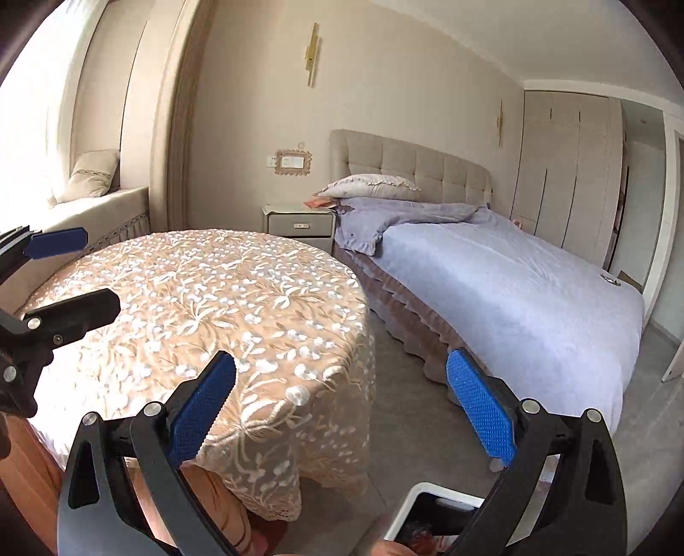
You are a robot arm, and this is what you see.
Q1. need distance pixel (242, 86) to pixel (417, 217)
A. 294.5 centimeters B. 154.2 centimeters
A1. B.

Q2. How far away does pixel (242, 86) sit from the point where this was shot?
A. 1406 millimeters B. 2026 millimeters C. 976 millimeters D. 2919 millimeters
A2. A.

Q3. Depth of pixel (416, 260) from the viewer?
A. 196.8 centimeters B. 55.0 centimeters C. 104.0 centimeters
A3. C.

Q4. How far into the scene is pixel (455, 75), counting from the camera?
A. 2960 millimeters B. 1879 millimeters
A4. B.

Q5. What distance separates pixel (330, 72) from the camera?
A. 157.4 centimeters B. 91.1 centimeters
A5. A.

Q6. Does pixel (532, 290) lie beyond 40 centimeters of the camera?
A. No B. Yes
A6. B.

